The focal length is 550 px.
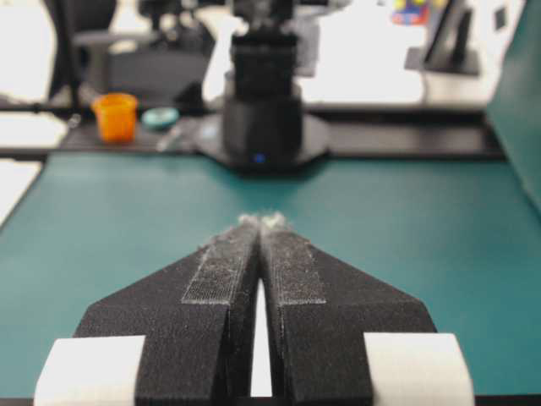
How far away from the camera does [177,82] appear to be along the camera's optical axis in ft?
3.712

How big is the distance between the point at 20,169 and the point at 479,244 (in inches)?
25.08

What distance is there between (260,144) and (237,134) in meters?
0.038

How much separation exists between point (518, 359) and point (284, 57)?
44.7 centimetres

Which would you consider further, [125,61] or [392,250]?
[125,61]

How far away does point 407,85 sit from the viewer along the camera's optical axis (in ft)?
4.001

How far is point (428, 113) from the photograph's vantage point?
1.028 meters

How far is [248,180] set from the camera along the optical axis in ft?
2.634

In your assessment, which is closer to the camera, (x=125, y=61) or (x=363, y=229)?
(x=363, y=229)

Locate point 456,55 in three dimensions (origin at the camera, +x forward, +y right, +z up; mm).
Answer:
(1438, 497, 407)

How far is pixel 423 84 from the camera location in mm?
1233

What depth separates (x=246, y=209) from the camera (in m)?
0.731

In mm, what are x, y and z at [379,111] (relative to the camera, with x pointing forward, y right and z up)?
(1021, 208, 185)

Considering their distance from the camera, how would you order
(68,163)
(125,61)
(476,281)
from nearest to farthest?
(476,281)
(68,163)
(125,61)

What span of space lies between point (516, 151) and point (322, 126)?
309 millimetres

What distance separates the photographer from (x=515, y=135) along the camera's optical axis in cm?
78.7

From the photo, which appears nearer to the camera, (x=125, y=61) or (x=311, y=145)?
(x=311, y=145)

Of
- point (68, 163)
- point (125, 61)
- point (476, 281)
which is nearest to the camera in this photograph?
point (476, 281)

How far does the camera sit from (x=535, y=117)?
71.2 centimetres

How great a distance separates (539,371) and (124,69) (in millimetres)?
989

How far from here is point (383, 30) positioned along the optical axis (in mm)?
1671

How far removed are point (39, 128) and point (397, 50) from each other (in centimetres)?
97.3

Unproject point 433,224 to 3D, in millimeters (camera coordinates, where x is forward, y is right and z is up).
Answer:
(725, 219, -18)
